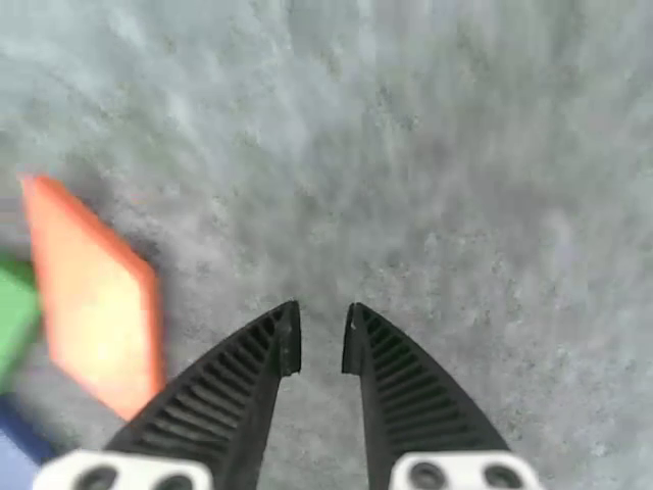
- sensor-to-point at (x=378, y=207) distance: 4.8in
- direct distance the orange parallelogram @ (x=97, y=296)–the point at (x=187, y=322): 0.9in
- depth to the orange parallelogram @ (x=97, y=296): 4.5in
- the point at (x=133, y=193) observed depth: 4.7in
- the point at (x=498, y=290) / the point at (x=371, y=110) distance: 2.4in
- the point at (x=371, y=110) depth value: 4.6in
- range to the point at (x=498, y=290): 5.1in
